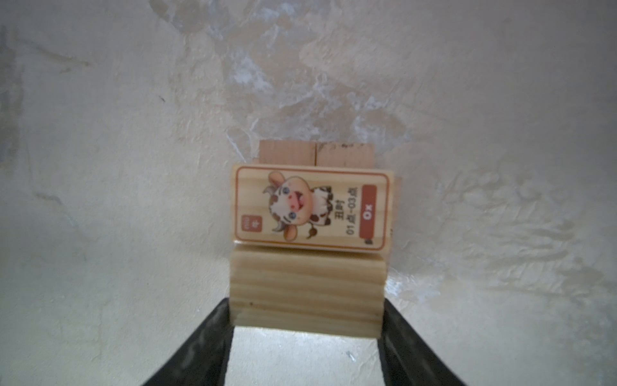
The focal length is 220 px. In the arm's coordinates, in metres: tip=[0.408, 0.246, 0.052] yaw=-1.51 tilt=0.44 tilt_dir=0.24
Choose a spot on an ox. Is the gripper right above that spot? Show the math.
Ox: at (312, 207)
Spot straight below the gripper: (302, 314)
Error right in the picture ≈ 0.006 m
Error up in the picture ≈ 0.045 m
Picture right, in the arm's axes = (cos(yaw), sin(yaw)) = (cos(-1.51), sin(-1.51)) = (0.061, -0.998)
Picture up, in the arm's axes = (-sin(yaw), cos(yaw)) = (0.998, 0.061)
Move = error right · picture right + error up · picture up = 0.006 · (0.061, -0.998) + 0.045 · (0.998, 0.061) = (0.045, -0.003) m
New position = tip + move = (0.408, 0.246) + (0.045, -0.003) = (0.453, 0.243) m
Length of the move = √(0.045² + (-0.003)²) = 0.045 m
Lined up (within 0.02 m)? 0.045 ≥ 0.02, so no
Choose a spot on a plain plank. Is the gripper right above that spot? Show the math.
Plain plank: at (307, 287)
Spot straight below the gripper: (302, 314)
Error right in the picture ≈ 0.003 m
Error up in the picture ≈ 0.017 m
Picture right, in the arm's axes = (cos(yaw), sin(yaw)) = (cos(-1.51), sin(-1.51)) = (0.061, -0.998)
Picture up, in the arm's axes = (-sin(yaw), cos(yaw)) = (0.998, 0.061)
Move = error right · picture right + error up · picture up = 0.003 · (0.061, -0.998) + 0.017 · (0.998, 0.061) = (0.017, -0.002) m
New position = tip + move = (0.408, 0.246) + (0.017, -0.002) = (0.425, 0.244) m
Length of the move = √(0.017² + (-0.002)²) = 0.017 m
Lined up (within 0.02 m)? 0.017 < 0.02, so yes
